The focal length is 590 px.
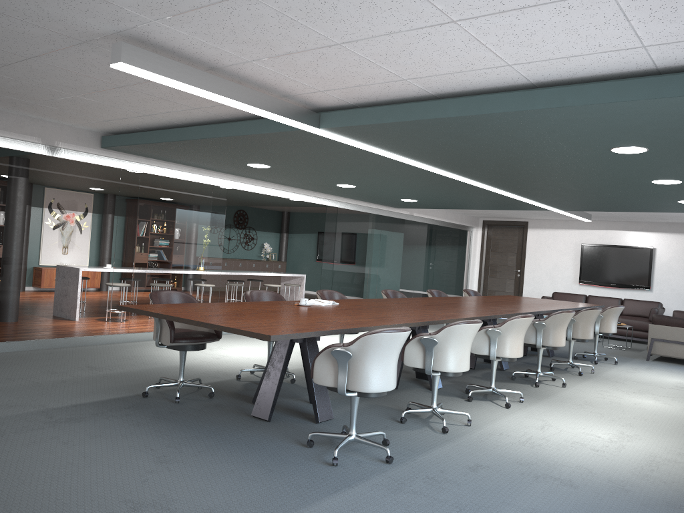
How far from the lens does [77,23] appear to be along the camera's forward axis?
2964 mm

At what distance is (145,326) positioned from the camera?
22.0ft

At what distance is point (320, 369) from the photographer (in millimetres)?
3317

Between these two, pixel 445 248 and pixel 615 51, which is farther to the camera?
pixel 445 248

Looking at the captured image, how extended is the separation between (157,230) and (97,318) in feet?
3.86

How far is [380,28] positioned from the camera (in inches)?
107

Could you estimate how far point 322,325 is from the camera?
3552 mm

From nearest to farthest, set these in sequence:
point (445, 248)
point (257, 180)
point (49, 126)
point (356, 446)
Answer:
point (356, 446) < point (49, 126) < point (257, 180) < point (445, 248)

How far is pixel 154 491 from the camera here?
2693 mm

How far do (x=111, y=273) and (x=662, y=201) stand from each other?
20.5 feet

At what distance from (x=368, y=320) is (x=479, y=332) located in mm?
1310

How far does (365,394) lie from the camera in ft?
10.8

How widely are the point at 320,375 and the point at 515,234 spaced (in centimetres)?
1040

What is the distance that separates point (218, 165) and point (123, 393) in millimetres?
3055

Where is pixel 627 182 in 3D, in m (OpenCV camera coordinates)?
(2.73, -0.71, 5.67)

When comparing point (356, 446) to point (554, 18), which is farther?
point (356, 446)

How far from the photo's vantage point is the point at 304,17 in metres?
2.66

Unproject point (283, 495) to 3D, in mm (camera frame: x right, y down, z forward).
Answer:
(-272, 1114, 2757)

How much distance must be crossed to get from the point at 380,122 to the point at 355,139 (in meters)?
0.65

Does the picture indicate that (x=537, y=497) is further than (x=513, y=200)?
No

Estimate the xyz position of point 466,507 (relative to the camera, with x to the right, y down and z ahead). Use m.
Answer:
(0.59, 1.18, 2.79)

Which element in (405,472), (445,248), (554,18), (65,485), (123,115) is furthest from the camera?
(445,248)

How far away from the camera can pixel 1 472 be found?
2780 mm
